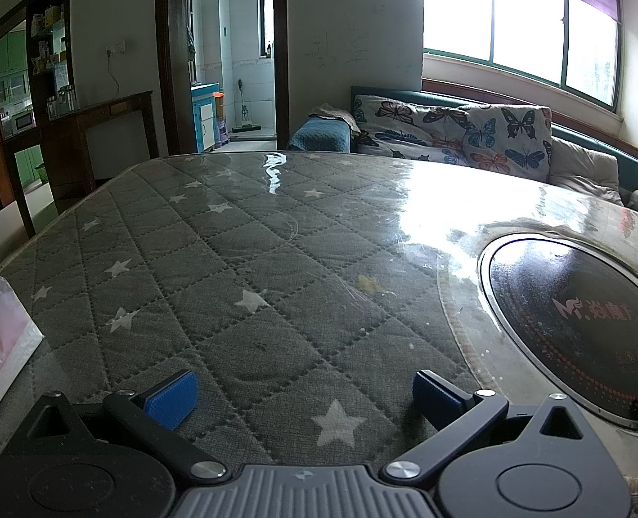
[request] Estimate how far from the lens the grey star-quilted table cover @ <222, 264> is.
[reply] 24.5 cm
[request] Estimate how far from the lens the spot at pixel <370, 215> is.
[reply] 32.1 cm
[request] Estimate how far from the lens the butterfly-print sofa @ <461, 129> is.
[reply] 155.3 cm
